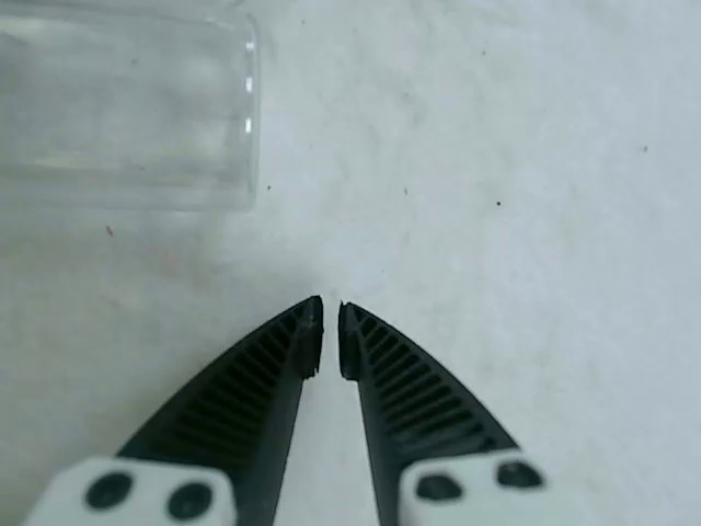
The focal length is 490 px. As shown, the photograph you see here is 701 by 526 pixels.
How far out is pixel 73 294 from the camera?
0.135 m

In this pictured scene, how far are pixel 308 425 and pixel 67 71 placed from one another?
0.121m

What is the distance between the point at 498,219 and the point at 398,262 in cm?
3.9

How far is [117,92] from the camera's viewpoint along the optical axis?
13.6 cm

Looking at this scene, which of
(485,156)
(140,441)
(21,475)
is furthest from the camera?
(485,156)

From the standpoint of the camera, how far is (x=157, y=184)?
0.140m

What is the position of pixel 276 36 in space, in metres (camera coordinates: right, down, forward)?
(-0.026, -0.069, 0.151)

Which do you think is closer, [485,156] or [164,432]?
[164,432]

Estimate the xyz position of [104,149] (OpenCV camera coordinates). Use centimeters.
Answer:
(-7.0, -3.1, 13.5)

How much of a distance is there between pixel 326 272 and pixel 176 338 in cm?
4.8

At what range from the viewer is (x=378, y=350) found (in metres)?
0.116

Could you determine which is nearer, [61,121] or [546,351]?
[61,121]

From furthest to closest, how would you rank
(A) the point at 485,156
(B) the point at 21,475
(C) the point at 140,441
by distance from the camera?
(A) the point at 485,156 > (B) the point at 21,475 > (C) the point at 140,441

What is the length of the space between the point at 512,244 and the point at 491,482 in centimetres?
11.0

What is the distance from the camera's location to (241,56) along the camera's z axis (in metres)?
0.143

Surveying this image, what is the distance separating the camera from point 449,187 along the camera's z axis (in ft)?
0.545

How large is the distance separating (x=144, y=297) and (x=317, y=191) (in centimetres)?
5.9

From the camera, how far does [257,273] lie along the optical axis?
0.490ft

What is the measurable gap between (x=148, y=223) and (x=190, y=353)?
0.039 m

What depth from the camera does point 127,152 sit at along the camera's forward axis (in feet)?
0.447

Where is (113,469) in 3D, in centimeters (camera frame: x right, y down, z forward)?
(-3.8, 3.1, 7.5)

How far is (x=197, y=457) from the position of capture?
0.084 m

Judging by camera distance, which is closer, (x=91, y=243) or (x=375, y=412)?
(x=375, y=412)
